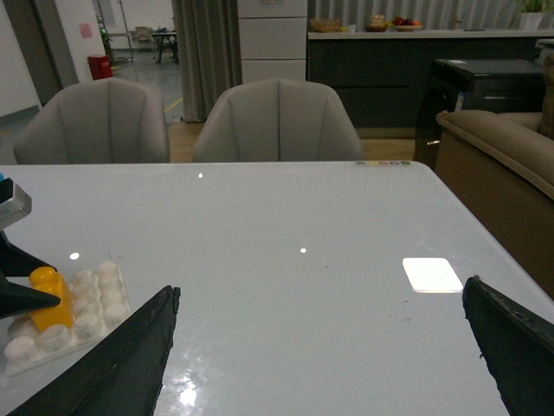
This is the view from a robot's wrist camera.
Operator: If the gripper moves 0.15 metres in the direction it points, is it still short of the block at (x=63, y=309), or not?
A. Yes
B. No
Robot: A.
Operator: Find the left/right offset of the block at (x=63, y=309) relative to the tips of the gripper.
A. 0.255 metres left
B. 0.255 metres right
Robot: A.
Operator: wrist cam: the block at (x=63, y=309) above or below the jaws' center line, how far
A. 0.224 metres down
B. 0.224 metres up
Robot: A.
